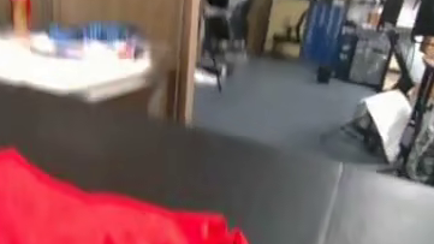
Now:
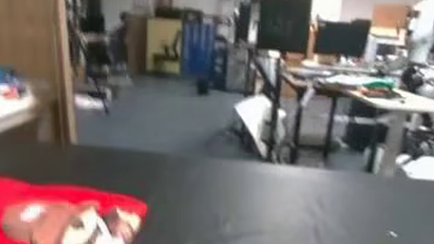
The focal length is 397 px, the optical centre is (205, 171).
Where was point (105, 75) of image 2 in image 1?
[222, 51]
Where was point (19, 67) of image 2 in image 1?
[141, 25]
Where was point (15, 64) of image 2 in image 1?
[137, 21]
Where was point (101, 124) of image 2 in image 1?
[213, 103]
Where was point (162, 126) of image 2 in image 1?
[276, 112]
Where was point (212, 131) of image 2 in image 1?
[331, 125]
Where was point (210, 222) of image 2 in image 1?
out of view
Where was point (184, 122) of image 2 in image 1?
[299, 110]
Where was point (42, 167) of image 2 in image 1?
[151, 156]
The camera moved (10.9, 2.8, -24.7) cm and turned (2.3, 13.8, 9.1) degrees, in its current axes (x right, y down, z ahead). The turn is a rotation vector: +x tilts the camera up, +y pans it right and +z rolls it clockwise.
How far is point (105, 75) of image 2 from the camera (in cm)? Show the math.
Same point in image 1: (222, 51)
Lens distortion: small
With the camera's turn undone = (222, 51) rotated by (-2.3, -13.8, -9.1) degrees = (108, 72)
Parallax in x = 108 − 105 = 3 px, too small to triangulate
Depth ≈ 604.5 cm
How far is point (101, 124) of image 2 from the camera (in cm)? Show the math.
Same point in image 1: (213, 103)
Lens distortion: small
With the camera's turn undone = (213, 103) rotated by (-2.3, -13.8, -9.1) degrees = (107, 125)
Parallax in x = 107 − 101 = 6 px, too small to triangulate
Depth ≈ 417.6 cm
